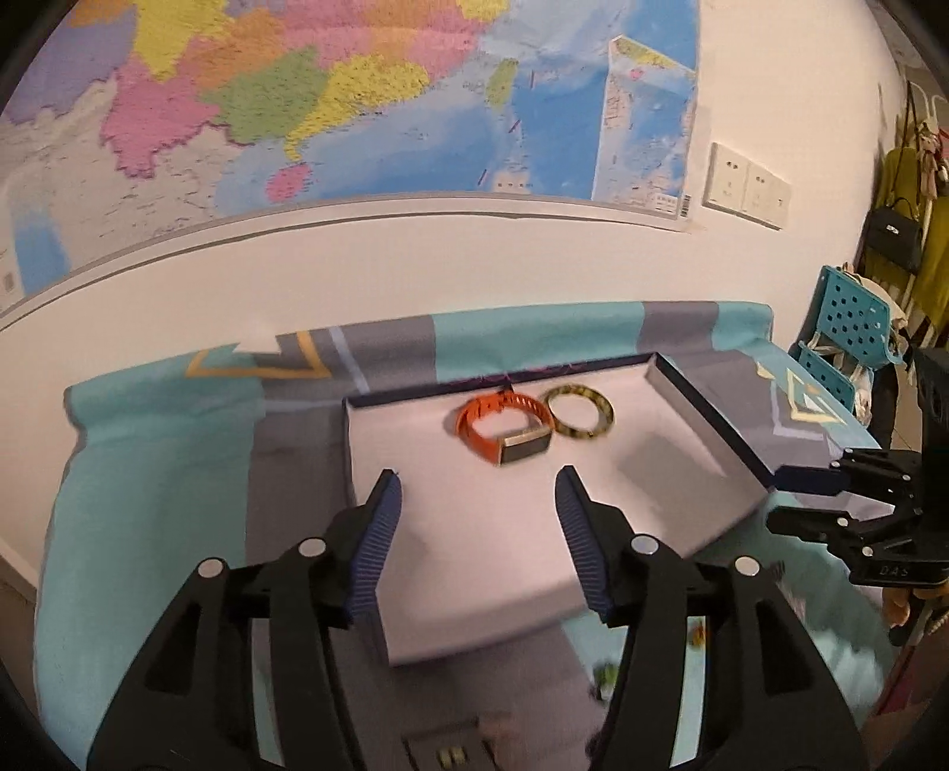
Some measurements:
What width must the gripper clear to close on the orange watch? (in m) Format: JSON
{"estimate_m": 0.073}

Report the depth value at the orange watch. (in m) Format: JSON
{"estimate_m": 0.244}

